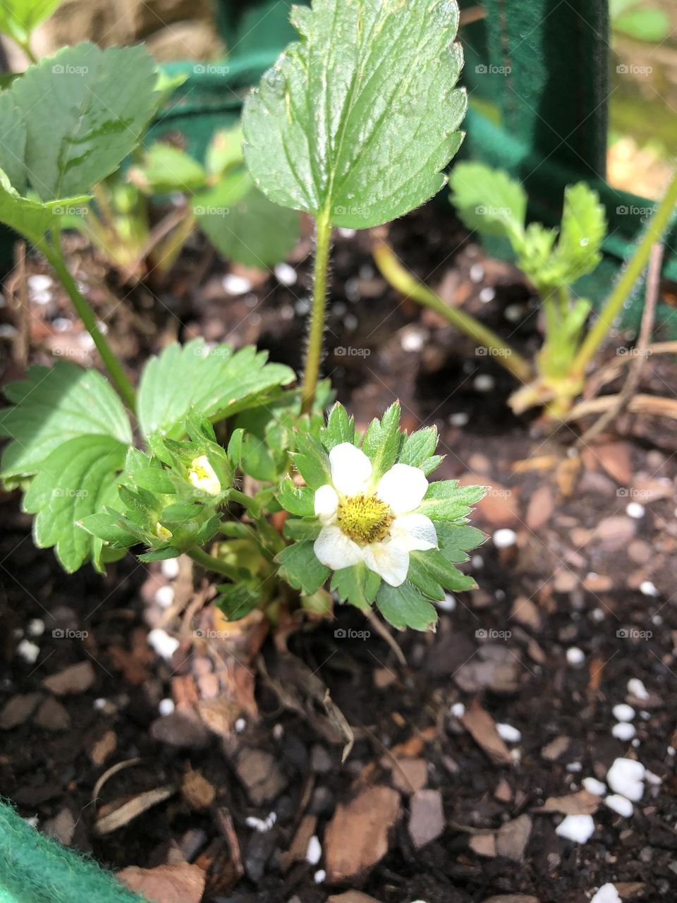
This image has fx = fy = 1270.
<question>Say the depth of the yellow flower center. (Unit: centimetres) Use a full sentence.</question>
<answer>The yellow flower center appears at a camera distance of 22.0 cm.</answer>
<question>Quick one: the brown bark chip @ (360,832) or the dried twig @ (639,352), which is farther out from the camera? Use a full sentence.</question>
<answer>Between the brown bark chip @ (360,832) and the dried twig @ (639,352), the one that lies farther from the camera is the dried twig.</answer>
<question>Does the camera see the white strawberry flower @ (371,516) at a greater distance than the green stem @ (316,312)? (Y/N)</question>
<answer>N</answer>
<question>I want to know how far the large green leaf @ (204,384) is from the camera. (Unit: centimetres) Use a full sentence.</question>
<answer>The depth of the large green leaf @ (204,384) is 25.1 cm.</answer>
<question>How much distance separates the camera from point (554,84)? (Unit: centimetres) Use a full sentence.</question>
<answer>Point (554,84) has a depth from the camera of 29.6 cm.</answer>
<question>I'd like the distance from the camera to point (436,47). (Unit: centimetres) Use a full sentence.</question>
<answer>Seen from the camera, point (436,47) lies at a depth of 24.2 cm.</answer>
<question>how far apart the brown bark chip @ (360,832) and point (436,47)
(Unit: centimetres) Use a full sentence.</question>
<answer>The brown bark chip @ (360,832) and point (436,47) are 15.3 cm apart.</answer>
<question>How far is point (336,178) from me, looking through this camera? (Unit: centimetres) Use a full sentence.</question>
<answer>Point (336,178) sits 24.9 cm from the camera.</answer>
